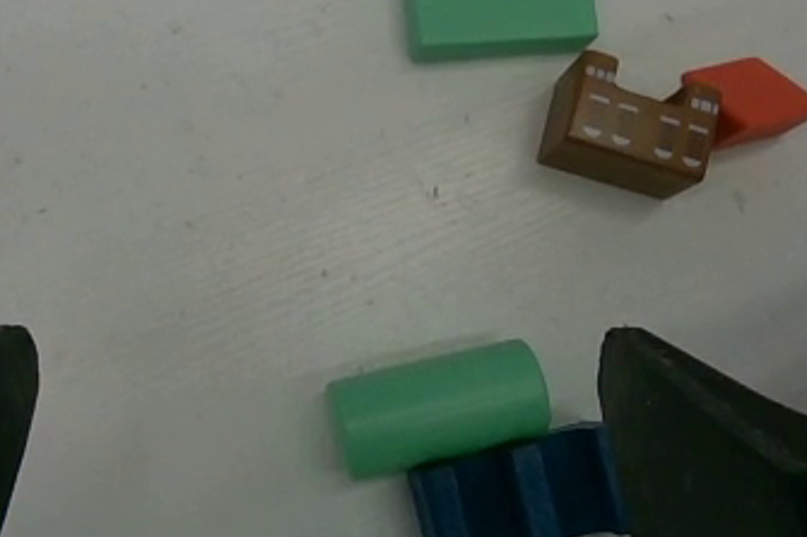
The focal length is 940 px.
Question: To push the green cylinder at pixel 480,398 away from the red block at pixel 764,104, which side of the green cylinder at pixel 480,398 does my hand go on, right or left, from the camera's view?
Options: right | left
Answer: right

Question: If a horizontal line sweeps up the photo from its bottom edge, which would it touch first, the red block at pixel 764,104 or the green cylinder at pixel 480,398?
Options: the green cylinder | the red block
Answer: the green cylinder

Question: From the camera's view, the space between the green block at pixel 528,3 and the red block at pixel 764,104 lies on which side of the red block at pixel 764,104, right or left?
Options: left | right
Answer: left

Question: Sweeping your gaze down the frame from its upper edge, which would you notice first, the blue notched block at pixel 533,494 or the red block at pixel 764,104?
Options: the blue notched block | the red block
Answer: the red block

